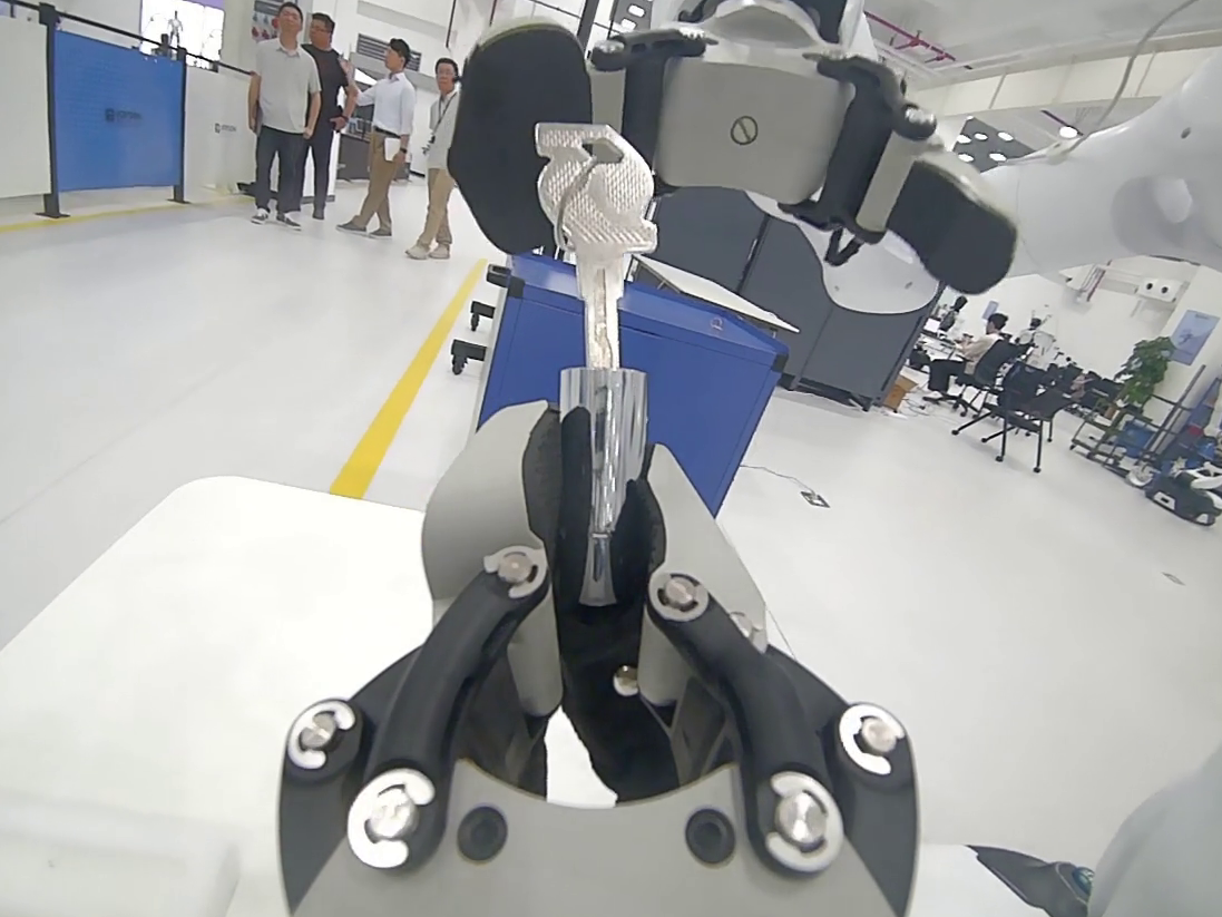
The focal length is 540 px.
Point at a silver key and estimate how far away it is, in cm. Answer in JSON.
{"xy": [595, 186], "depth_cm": 11.7}
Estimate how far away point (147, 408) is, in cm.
161.4
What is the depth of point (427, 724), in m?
0.068
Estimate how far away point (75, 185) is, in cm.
303.4
